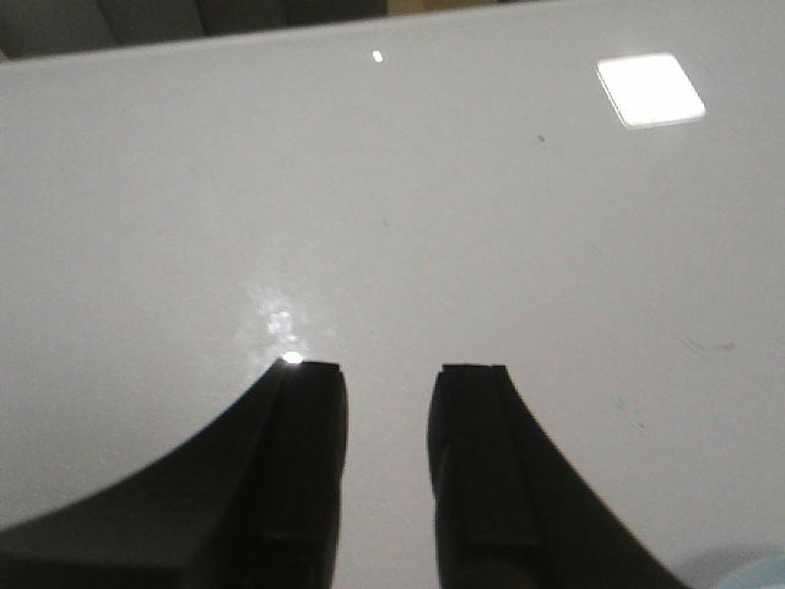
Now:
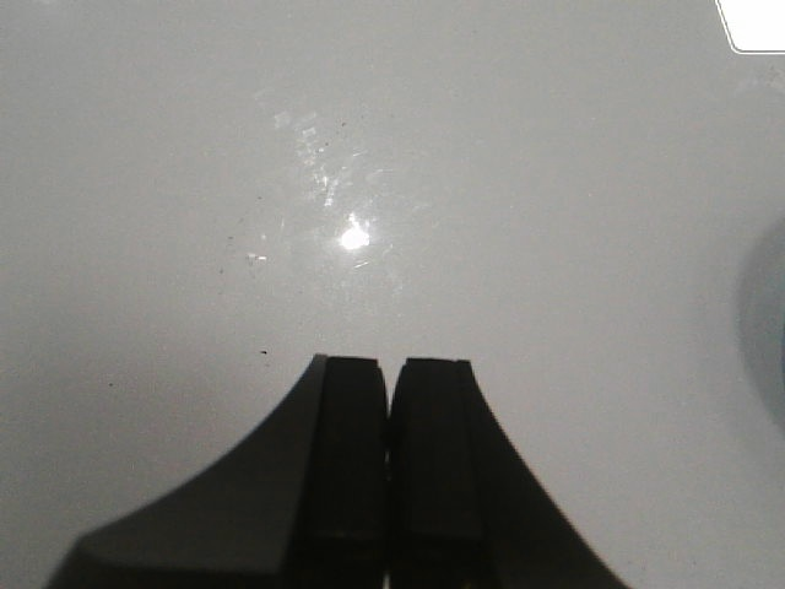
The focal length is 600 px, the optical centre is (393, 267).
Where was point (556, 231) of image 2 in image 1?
out of view
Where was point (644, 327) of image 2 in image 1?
out of view
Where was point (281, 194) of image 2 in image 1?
out of view
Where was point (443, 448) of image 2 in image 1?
on the gripper
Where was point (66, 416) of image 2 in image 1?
out of view
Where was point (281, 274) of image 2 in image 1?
out of view
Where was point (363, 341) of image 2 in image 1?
out of view
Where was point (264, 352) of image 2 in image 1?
out of view
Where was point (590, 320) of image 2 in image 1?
out of view
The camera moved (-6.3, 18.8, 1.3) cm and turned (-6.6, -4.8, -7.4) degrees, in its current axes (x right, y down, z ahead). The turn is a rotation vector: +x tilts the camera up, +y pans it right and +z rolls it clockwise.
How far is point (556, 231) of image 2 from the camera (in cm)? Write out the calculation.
In image 1: out of view, so can't triangulate
Estimated depth ≈ 33.1 cm
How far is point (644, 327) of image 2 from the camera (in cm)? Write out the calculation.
In image 1: out of view, so can't triangulate
Estimated depth ≈ 30.5 cm
